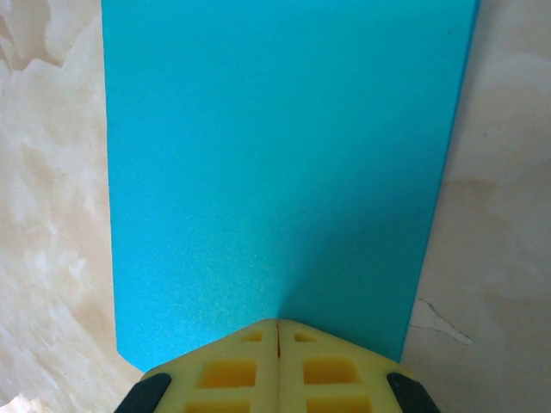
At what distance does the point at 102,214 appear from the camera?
12.4 cm

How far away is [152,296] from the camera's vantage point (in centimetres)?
11.8

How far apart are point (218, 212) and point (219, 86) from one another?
0.109 ft

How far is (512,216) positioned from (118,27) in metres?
0.111

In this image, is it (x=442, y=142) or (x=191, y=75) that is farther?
(x=191, y=75)

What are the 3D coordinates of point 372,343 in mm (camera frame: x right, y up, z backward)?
(23, -32, -80)

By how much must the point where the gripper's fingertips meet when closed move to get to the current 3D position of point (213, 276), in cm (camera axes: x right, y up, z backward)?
(-1.9, 1.6, -0.8)

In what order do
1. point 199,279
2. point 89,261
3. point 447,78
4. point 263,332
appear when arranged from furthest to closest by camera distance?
point 89,261, point 199,279, point 263,332, point 447,78

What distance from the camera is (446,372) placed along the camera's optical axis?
0.241 ft

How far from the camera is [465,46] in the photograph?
5.9 centimetres

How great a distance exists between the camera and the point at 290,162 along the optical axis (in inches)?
3.14

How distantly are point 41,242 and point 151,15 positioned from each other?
0.115 meters

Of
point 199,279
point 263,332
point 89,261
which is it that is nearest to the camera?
point 263,332

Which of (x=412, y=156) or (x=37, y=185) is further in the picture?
(x=37, y=185)

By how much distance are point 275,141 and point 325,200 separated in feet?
0.061

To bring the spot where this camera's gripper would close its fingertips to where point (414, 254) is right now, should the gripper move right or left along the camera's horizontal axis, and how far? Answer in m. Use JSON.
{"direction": "right", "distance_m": 0.028}

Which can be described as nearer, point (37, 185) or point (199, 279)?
point (199, 279)

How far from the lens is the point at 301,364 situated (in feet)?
0.225

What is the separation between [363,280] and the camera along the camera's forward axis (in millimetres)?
77

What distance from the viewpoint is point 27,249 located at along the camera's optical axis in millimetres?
159

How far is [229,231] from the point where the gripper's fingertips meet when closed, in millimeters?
32

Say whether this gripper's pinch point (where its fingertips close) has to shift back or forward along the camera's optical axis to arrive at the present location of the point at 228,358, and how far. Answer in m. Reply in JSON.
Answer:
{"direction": "back", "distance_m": 0.023}

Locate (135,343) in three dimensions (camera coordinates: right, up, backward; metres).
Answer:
(-0.054, -0.052, -0.130)

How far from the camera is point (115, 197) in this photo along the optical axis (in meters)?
0.117

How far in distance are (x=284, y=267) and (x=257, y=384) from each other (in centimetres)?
3.2

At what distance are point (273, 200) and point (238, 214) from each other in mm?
12

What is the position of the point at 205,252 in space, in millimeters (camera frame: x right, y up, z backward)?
(-21, -13, -101)
